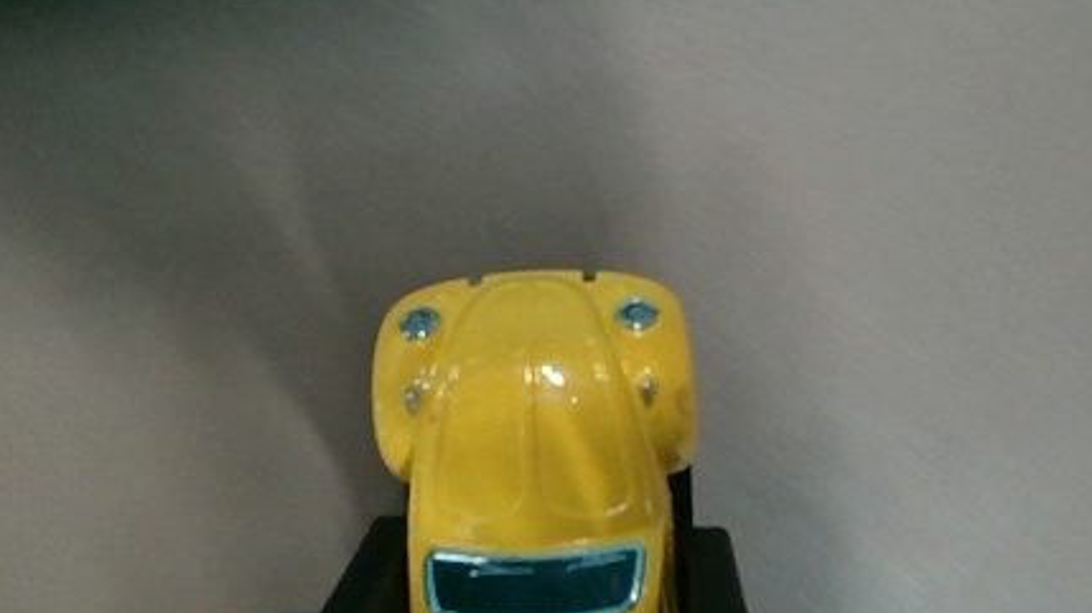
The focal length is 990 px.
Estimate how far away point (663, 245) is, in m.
0.180
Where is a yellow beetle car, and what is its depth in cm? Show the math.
Pixel: (533, 395)
Opposite edges: (408, 557), (670, 557)
Span in the image = 670 - 408 = 262 px
Physical span ≈ 3.5 cm
Distance from the camera = focal length × physical span / span in the image = 990 × 3.5 / 262 = 13.2 cm
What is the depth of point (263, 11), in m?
0.167
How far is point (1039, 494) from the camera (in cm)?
19.5
